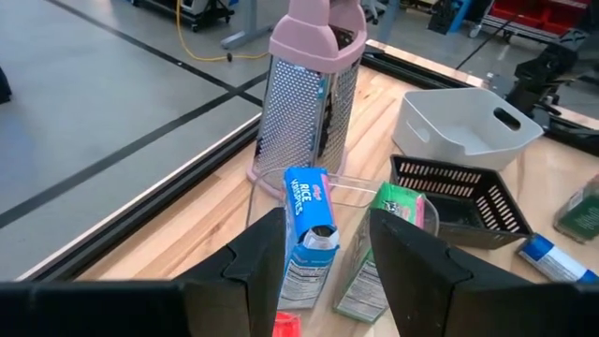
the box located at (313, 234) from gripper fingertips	4.0 inches
